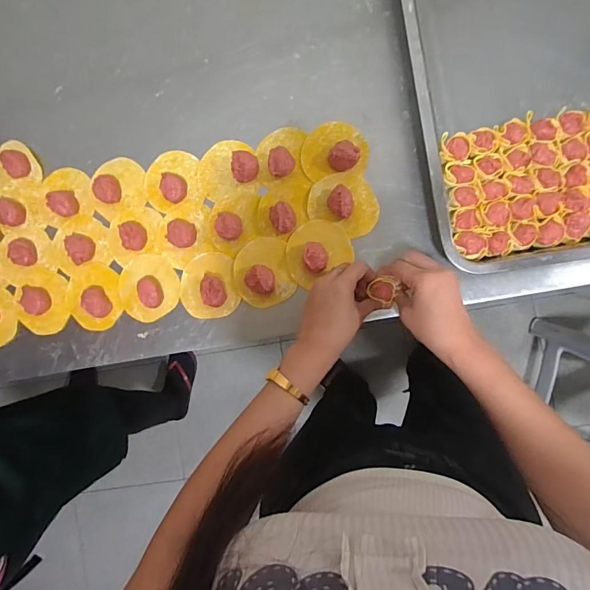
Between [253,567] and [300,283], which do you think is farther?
[300,283]

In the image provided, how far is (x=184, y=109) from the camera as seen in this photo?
53.0 centimetres

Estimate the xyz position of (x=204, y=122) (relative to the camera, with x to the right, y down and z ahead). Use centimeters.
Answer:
(-11.9, -22.7, 52.9)

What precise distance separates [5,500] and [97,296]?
30.5 centimetres

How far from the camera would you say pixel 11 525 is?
53.0 centimetres

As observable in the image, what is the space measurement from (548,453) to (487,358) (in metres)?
0.089

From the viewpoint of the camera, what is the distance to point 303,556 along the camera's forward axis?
0.203 metres

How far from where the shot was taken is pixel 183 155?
519 millimetres

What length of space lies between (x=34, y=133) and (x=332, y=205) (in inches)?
16.62

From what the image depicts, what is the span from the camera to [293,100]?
19.98 inches

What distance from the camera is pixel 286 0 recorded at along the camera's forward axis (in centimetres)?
50.9

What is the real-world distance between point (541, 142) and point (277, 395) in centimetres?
40.2

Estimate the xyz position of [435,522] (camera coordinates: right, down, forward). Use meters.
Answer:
(0.077, 0.125, 0.220)

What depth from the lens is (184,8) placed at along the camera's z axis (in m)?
0.520

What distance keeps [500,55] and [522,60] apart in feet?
0.089

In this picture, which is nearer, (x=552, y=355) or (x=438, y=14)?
(x=438, y=14)

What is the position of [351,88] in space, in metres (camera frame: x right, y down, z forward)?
(0.071, -0.258, 0.499)

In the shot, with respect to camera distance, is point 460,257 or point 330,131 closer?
point 460,257

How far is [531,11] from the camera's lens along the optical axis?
0.498 metres

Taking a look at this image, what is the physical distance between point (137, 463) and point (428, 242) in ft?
4.470

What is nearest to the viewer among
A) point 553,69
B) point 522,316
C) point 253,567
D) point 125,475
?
point 253,567

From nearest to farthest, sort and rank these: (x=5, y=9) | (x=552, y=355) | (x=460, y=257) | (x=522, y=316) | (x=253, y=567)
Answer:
(x=253, y=567), (x=460, y=257), (x=5, y=9), (x=552, y=355), (x=522, y=316)

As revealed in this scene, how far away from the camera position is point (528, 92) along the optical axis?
0.492 metres
